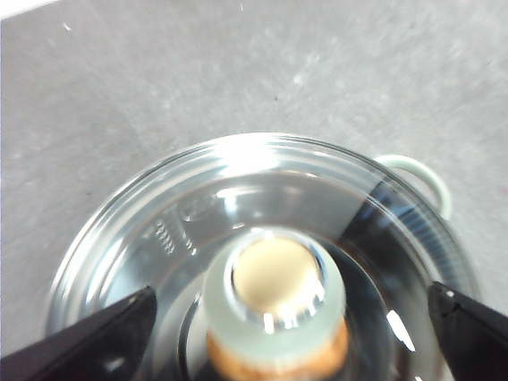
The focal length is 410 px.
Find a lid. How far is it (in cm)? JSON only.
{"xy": [159, 234], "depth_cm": 28.3}
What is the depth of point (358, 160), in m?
0.279
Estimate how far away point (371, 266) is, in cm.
31.3
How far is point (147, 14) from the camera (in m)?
0.541
